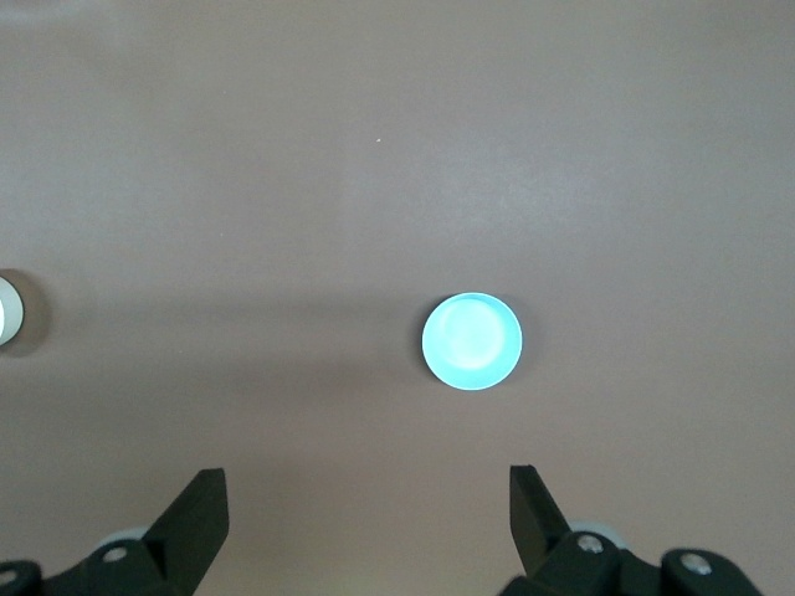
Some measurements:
> What does the blue bowl at pixel (473,332) measure across? Round it. Answer in a sentence.
It measures about 12 centimeters.
> Please tell me the depth of the blue bowl at pixel (473,332) as seen from the camera. Round it. Tell me briefly.
Estimated at 61 centimeters.
